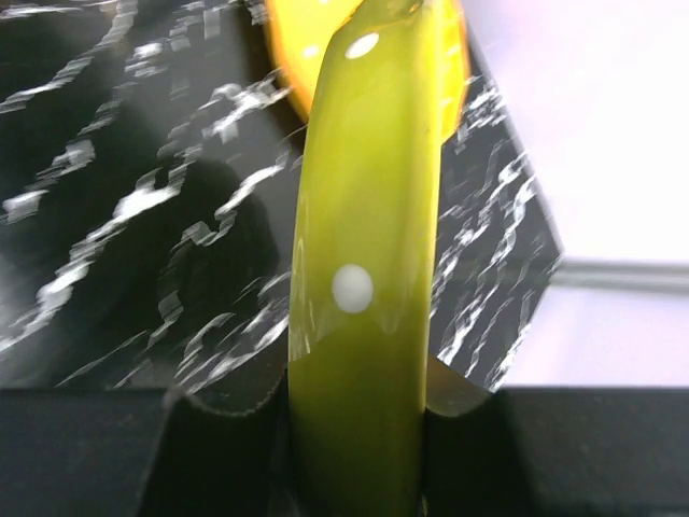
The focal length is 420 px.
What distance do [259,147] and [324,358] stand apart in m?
0.238

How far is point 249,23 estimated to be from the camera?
27.1cm

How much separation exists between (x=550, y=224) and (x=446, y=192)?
21.0 centimetres

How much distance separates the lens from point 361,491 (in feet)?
0.216

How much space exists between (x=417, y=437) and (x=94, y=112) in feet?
0.776

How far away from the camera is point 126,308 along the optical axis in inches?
9.06

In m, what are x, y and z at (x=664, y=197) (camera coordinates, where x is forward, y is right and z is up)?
(0.421, 0.320, 0.066)

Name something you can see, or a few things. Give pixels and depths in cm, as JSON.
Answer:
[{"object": "green dotted plate", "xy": [360, 214], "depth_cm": 6.3}]

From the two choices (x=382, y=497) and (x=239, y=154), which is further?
(x=239, y=154)

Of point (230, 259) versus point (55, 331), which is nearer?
point (55, 331)

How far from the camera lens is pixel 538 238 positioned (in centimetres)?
51.9

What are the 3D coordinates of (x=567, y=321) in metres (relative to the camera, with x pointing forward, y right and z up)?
(0.513, 0.268, -0.071)

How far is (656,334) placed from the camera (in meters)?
0.444

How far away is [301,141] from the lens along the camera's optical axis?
298 millimetres

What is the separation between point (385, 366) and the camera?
62 mm

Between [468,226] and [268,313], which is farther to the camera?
[468,226]

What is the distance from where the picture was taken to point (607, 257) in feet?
1.698
